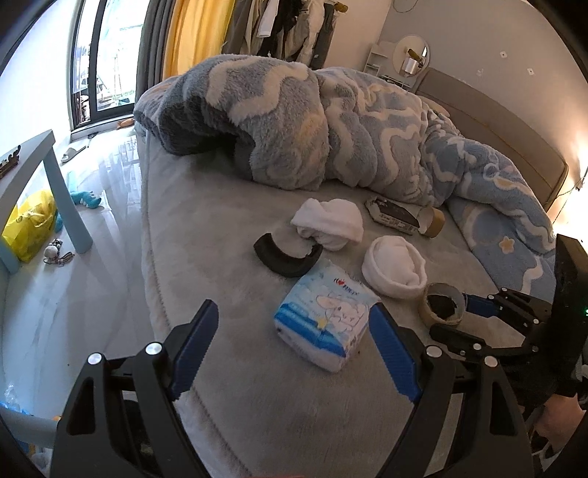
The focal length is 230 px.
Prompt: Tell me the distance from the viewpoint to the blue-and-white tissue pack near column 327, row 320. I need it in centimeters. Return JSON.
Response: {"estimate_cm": 13.5}

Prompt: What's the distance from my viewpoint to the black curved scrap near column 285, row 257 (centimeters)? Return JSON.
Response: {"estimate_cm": 17.8}

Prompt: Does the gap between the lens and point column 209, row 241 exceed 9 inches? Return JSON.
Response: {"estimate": false}

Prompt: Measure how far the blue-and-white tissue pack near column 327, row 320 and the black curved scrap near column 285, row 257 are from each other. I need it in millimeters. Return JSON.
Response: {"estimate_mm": 63}

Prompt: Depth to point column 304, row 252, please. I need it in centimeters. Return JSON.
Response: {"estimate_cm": 20.1}

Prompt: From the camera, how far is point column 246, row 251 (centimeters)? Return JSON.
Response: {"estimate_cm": 18.5}

